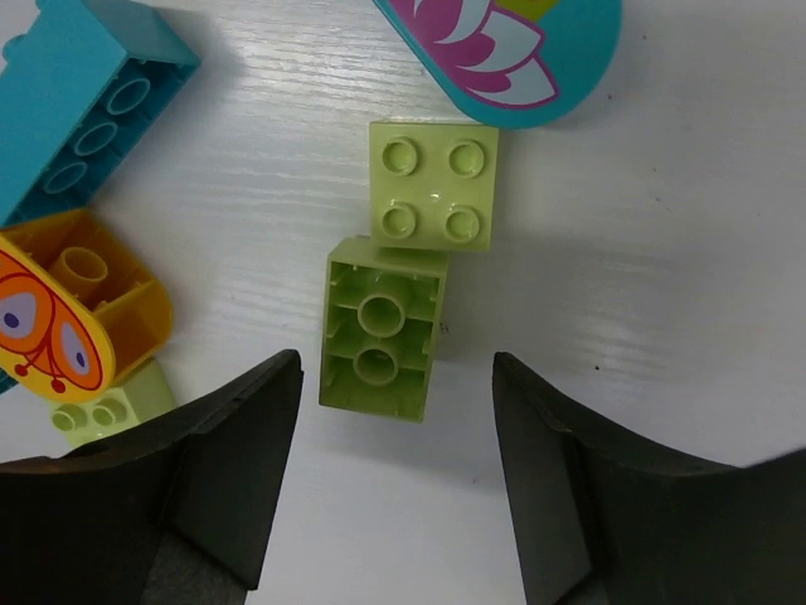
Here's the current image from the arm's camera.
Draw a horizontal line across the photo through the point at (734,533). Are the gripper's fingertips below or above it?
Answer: above
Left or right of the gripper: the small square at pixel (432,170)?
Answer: right
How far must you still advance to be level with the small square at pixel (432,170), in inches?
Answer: 0.8 inches
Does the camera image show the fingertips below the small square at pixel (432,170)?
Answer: yes
